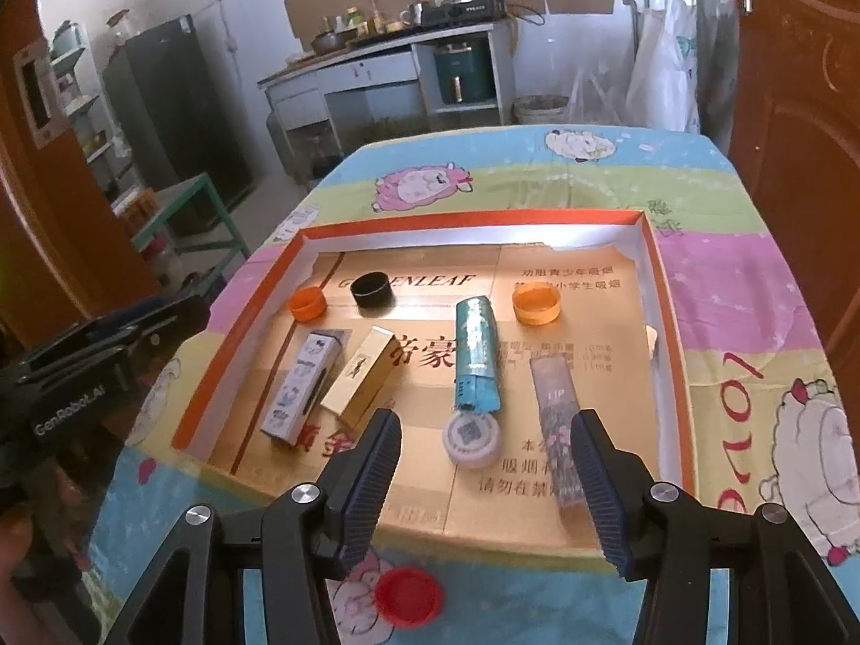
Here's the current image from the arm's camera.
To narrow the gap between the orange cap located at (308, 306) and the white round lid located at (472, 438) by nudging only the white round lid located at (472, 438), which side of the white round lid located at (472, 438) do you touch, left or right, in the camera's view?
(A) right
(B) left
A

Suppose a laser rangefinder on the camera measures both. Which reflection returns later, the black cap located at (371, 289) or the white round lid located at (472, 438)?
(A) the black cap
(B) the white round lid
A

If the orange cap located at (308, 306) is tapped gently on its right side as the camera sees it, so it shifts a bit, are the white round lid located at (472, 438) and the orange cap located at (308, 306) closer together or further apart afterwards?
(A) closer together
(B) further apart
B

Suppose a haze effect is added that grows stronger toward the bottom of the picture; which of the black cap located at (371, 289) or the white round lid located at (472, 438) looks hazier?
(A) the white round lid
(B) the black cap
A

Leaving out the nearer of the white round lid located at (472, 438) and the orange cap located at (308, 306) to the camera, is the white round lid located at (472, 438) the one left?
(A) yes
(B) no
B

